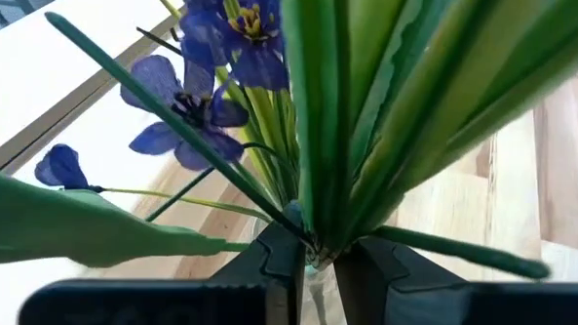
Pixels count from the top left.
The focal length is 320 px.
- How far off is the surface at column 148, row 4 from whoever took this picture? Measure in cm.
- 35.7 centimeters.
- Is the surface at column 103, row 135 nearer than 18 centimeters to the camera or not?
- No.
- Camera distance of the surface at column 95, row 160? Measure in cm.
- 41.3 centimeters.
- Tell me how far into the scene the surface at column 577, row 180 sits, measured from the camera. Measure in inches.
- 12.2 inches.
